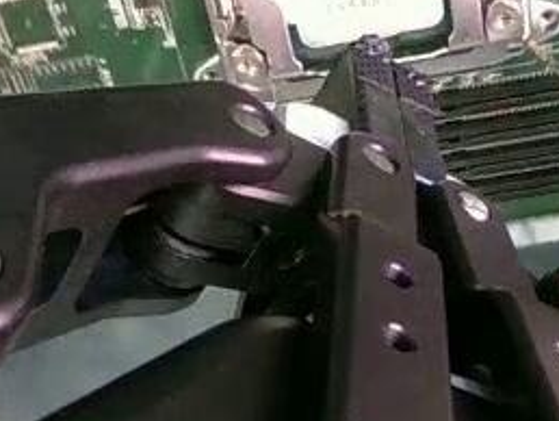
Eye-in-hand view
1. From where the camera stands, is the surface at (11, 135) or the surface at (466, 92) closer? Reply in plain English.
In the depth comparison of the surface at (11, 135) and the surface at (466, 92), the closer one is the surface at (11, 135).
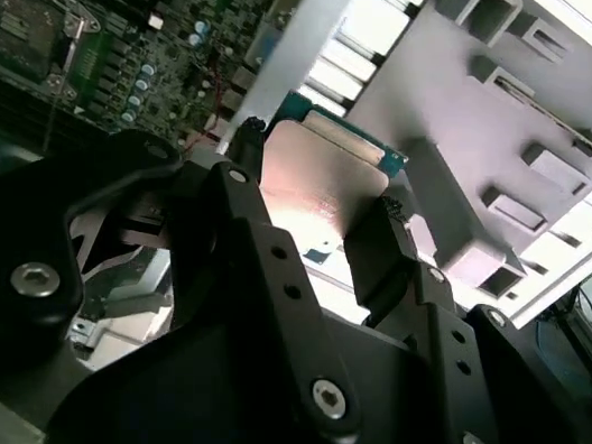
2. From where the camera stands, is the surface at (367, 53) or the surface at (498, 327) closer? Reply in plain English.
In the depth comparison of the surface at (367, 53) and the surface at (498, 327), the closer one is the surface at (498, 327).
